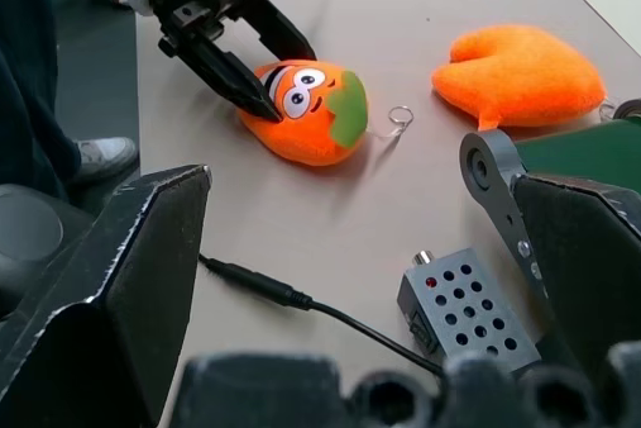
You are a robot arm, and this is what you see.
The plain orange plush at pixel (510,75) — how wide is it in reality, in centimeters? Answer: Best guess: 10.1 cm.
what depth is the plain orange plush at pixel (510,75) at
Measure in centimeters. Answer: 31.3 cm or so.
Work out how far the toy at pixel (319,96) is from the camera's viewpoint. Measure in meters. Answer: Somewhere near 0.288 m.
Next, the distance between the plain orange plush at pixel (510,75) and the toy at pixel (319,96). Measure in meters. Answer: 0.123 m or so.
